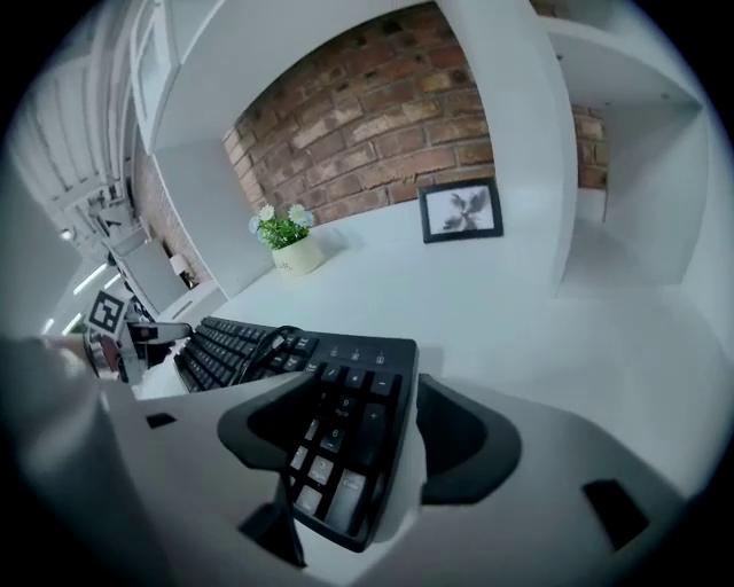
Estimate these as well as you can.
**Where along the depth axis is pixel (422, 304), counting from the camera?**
8.2 inches

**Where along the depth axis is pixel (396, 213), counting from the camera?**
14.7 inches

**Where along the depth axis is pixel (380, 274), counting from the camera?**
11.7 inches

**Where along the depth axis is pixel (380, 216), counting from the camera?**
15.5 inches

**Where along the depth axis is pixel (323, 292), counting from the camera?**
12.1 inches

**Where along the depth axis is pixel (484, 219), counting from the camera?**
11.0 inches

